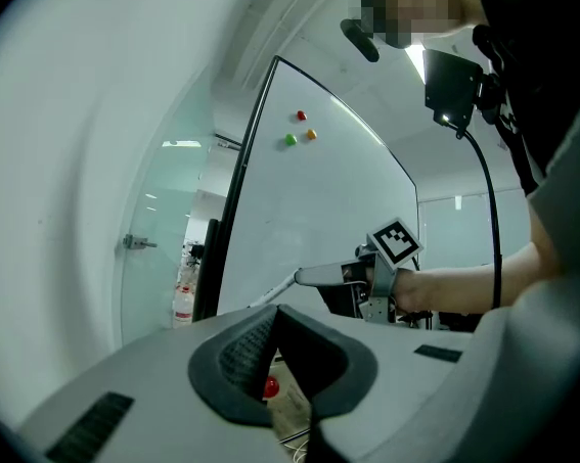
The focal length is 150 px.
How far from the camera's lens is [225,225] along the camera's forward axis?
0.25 metres

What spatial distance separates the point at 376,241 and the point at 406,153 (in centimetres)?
406.7

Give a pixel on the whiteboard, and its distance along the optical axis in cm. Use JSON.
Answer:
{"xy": [316, 215], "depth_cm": 36.9}

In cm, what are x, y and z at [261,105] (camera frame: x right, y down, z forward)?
(-6.2, -29.8, 29.9)

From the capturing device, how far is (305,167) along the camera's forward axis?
358mm

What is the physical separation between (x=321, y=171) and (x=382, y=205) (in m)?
0.35

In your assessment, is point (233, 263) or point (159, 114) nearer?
point (233, 263)

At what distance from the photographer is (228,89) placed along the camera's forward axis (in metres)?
1.72

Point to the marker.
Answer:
(277,290)

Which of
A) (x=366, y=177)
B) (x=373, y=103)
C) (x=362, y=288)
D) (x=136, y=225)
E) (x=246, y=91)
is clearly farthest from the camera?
(x=373, y=103)

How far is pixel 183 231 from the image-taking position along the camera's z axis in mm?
1404

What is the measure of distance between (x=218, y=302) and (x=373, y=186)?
61.6cm

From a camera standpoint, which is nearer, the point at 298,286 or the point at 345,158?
the point at 298,286

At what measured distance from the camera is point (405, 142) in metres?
2.85

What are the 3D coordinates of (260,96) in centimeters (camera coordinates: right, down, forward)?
(-6.6, -33.3, 30.1)

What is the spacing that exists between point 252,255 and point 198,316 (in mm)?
141

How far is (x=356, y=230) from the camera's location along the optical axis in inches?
18.07

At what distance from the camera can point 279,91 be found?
0.33 metres

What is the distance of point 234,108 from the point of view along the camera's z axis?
1.78 meters
